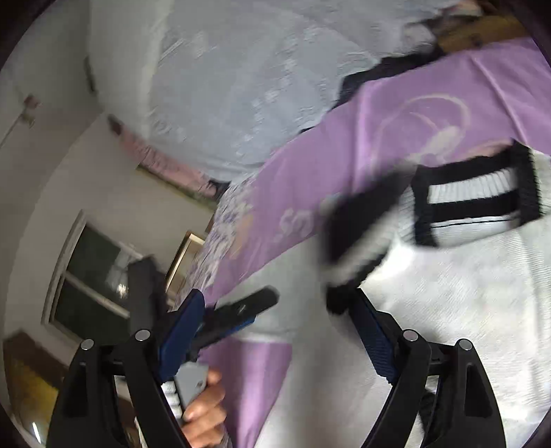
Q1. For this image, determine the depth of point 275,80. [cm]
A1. approx. 51.2 cm

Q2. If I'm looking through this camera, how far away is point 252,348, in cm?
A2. approx. 27.5 cm

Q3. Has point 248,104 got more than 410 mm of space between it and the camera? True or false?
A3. true

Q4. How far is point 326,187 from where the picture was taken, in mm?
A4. approx. 348 mm

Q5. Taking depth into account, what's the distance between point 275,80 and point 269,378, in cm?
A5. approx. 66.5 cm

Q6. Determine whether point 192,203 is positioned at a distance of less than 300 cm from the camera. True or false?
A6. true

